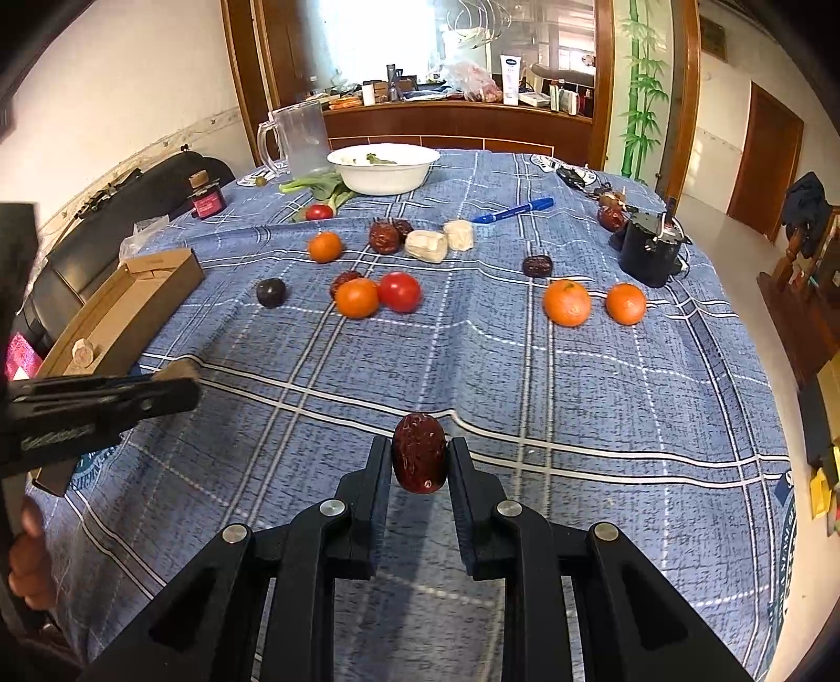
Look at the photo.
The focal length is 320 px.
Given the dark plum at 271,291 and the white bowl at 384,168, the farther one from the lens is the white bowl.
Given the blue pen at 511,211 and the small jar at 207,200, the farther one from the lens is the small jar.
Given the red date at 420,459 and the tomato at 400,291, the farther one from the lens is the tomato.
